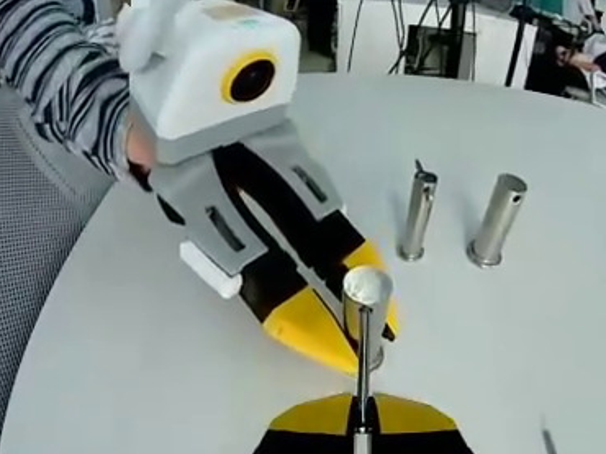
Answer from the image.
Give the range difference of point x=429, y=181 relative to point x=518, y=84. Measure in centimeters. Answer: -149.2 centimeters.
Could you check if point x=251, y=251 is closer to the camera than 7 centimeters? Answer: No.
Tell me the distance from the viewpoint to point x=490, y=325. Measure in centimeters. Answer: 18.0 centimeters.
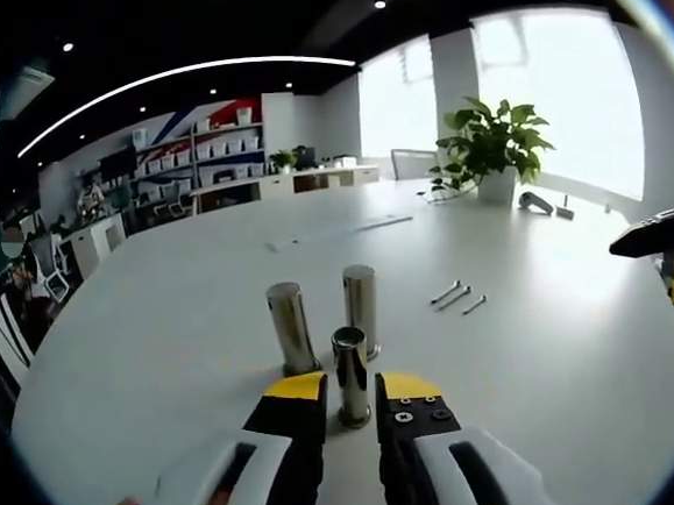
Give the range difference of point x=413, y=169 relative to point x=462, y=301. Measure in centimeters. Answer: 140.7 centimeters.
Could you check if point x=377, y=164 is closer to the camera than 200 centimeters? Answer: No.
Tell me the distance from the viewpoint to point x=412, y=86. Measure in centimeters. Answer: 286.1 centimeters.
